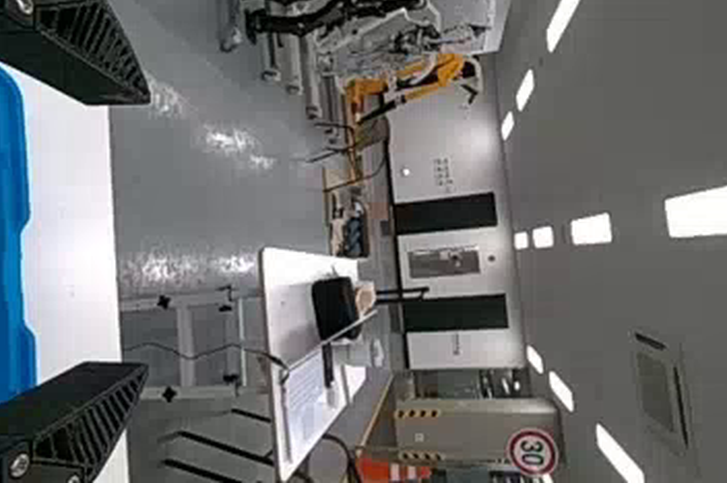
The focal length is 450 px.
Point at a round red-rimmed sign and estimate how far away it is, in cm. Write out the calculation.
Pixel: (533, 457)
Edges: (509, 453), (556, 453)
Size in the image = 556 - 509 = 47 px
Physical size ≈ 43.9 cm
Depth = focal length * physical size / size in the image = 450 * 43.9 / 47 = 420.3 cm
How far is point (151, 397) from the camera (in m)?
1.317
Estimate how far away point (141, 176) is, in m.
1.880
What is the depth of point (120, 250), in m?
1.722
